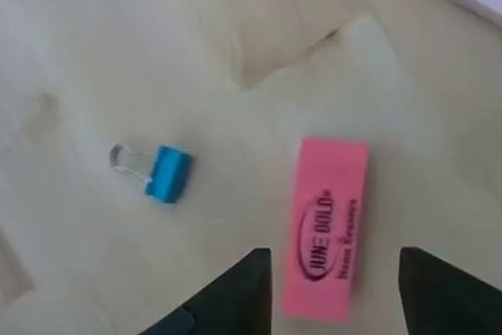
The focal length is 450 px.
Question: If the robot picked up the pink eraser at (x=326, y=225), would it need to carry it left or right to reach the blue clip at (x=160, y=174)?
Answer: left

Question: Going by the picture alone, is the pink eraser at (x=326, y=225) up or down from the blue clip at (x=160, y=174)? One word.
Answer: down

